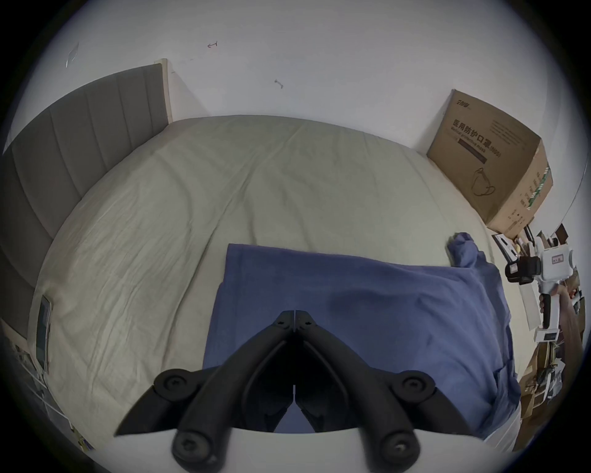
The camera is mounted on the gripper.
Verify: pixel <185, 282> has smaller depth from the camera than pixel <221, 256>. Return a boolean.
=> True
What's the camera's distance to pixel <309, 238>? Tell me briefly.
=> The distance from the camera to pixel <309, 238> is 254 mm.
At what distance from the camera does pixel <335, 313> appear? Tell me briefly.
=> The range from the camera to pixel <335, 313> is 182 mm.
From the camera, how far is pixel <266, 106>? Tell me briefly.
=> The estimated depth of pixel <266, 106> from the camera is 683 mm.
